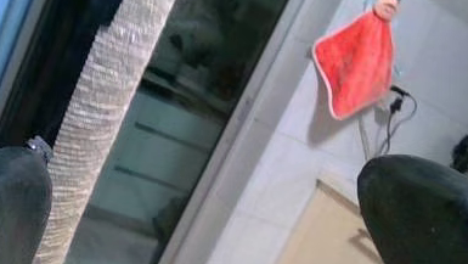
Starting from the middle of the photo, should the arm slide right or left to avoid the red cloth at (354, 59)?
left
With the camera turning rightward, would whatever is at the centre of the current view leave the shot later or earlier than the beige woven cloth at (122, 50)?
later
